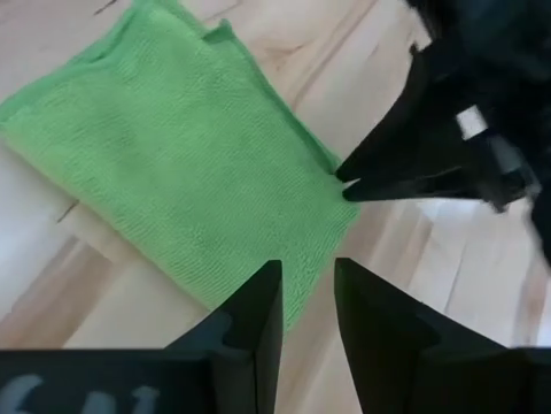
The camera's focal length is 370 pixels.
Prompt: what's the gap in depth from point (380,377) to point (118,107)
Report lengths in millimeters.
Response: Around 114 mm, I think.

Prompt: Of point (82,97) and point (381,354), which is a longer way from the camera?
Response: Point (82,97) is the farther one.

Prompt: How far is point (82,97) located from point (40,104)? Report lengths in millimeters.
Response: It's about 18 mm.

Prompt: Identify the one closer to the camera: point (218,130) or point (40,104).
Response: Going with point (40,104).

Prompt: Camera distance of point (14,18)? Report lengths in millimeters.
Response: Its depth is about 180 mm.

